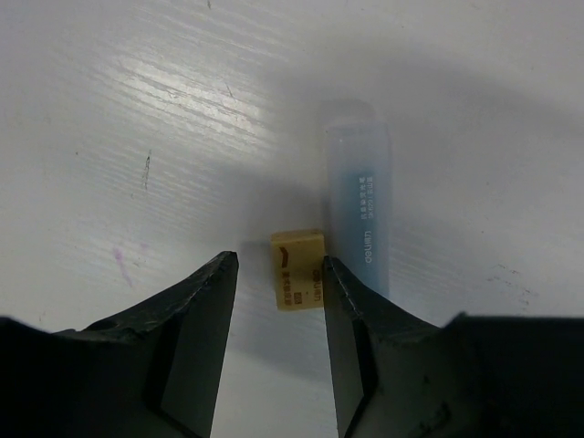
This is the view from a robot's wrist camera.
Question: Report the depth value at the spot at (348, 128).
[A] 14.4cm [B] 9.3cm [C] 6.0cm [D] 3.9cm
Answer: [A]

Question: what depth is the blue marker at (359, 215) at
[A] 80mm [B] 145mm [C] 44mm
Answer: [B]

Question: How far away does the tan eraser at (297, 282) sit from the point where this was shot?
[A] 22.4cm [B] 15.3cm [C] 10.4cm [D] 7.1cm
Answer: [B]

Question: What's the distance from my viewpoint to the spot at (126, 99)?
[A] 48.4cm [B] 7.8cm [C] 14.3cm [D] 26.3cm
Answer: [C]

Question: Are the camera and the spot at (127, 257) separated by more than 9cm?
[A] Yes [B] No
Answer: [A]

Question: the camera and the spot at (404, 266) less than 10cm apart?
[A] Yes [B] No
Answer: [B]

